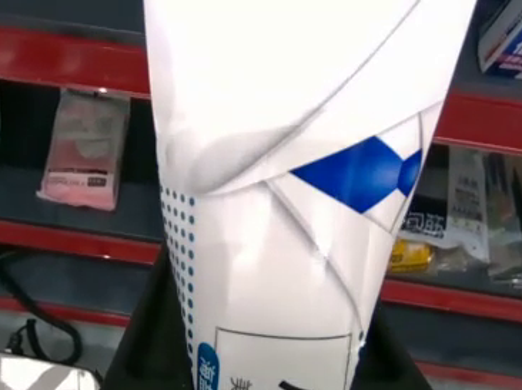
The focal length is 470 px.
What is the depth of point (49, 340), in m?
1.163
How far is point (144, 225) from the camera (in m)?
0.742
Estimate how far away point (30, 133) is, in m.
0.797
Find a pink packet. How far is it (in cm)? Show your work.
Position in the image: (84, 150)
Endpoints: (50, 141), (123, 153)
Size in pixels = √((123 − 50)² + (153 − 141)²) = 74 px
Real size ≈ 12.1 cm
Distance from the camera = focal length × real size / size in pixels = 470 × 12.1 / 74 = 76.9 cm
